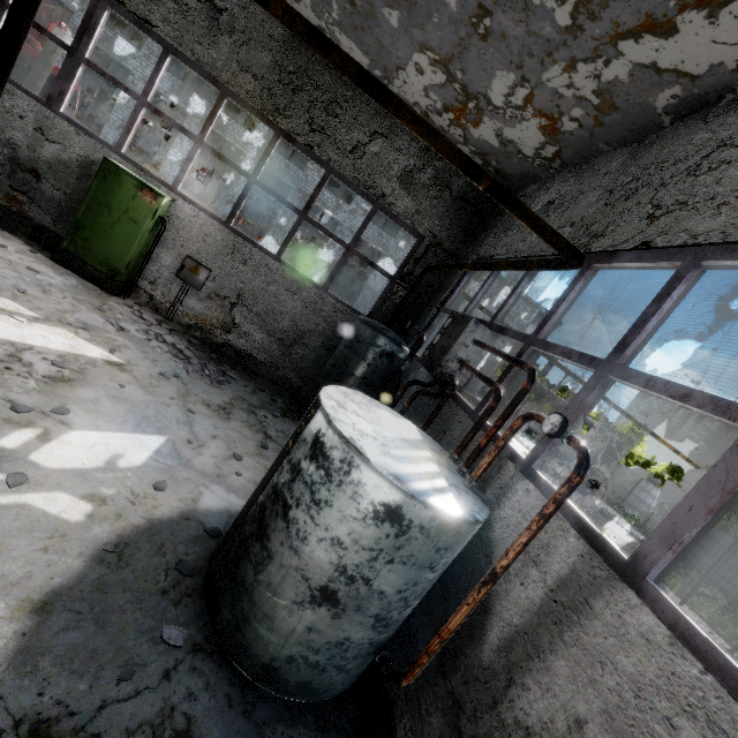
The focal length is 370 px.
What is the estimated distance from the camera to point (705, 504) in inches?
85.0

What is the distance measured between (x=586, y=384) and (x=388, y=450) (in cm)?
196

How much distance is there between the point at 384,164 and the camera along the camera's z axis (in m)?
8.48

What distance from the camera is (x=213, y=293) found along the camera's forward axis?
348 inches

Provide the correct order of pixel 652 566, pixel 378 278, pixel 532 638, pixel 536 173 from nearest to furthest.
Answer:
1. pixel 652 566
2. pixel 532 638
3. pixel 536 173
4. pixel 378 278

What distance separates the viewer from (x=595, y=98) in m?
4.81

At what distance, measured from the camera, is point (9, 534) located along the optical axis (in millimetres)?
2959

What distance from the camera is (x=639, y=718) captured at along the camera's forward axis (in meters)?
1.87

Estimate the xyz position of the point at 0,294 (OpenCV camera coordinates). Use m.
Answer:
(-5.71, -1.15, 5.71)

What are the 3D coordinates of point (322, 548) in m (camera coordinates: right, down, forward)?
(-0.37, 1.40, 2.89)

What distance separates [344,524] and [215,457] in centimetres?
326

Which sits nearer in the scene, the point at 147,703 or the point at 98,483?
the point at 147,703

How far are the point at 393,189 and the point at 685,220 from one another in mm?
6376

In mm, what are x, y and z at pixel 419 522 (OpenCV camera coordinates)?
(379, 1163, 2787)

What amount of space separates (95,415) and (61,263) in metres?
5.34

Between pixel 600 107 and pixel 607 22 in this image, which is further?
pixel 600 107

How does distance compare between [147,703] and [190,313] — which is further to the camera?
[190,313]

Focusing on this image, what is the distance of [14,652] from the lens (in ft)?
7.85

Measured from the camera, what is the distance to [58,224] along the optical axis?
8156mm

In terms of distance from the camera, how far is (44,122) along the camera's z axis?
302 inches

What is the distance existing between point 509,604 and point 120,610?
3077 mm

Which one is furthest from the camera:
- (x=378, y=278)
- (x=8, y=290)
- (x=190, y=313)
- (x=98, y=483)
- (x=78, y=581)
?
(x=378, y=278)

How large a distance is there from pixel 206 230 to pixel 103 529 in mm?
6991
